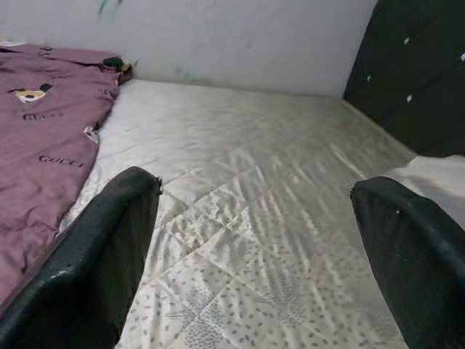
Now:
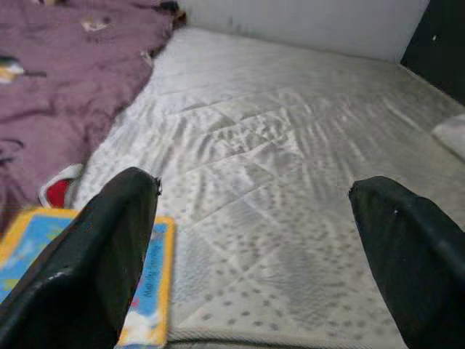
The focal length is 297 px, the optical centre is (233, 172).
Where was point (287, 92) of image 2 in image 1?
[239, 154]
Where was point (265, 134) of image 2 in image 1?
[219, 218]
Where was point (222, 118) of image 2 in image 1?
[175, 205]
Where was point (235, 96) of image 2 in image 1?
[186, 170]
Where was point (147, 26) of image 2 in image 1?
[90, 89]
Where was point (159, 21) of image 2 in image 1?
[103, 81]
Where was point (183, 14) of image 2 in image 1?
[128, 67]
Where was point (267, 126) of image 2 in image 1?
[221, 208]
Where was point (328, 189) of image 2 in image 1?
[285, 282]
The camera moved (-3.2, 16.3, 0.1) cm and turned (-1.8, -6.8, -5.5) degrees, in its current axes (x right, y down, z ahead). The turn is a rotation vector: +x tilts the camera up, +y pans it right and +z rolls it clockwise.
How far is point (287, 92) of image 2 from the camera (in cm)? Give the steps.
In image 1: (239, 154)
Lens distortion: small
Corrected for the turn = (239, 154) rotated by (1.8, 6.8, 5.5) degrees = (277, 147)
Shift in y = 147 − 92 = 55 px
Pixels from centre = 147 − 172 = -25 px
Depth = (focal length × move down − pixels from centre × move ahead) ÷ shift = (297 × 16.3 − (-25) × 0.1) ÷ 55 = (4841.1 − (-2.5)) ÷ 55 = 4843.6 ÷ 55 = 88.1 cm
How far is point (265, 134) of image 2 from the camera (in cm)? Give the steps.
In image 1: (219, 218)
Lens distortion: small
Corrected for the turn = (219, 218) rotated by (1.8, 6.8, 5.5) degrees = (250, 209)
Shift in y = 209 − 134 = 75 px
Pixels from centre = 209 − 172 = 37 px
Depth = (focal length × move down − pixels from centre × move ahead) ÷ shift = (297 × 16.3 − 37 × 0.1) ÷ 75 = (4841.1 − 3.7) ÷ 75 = 4837.4 ÷ 75 = 64.5 cm
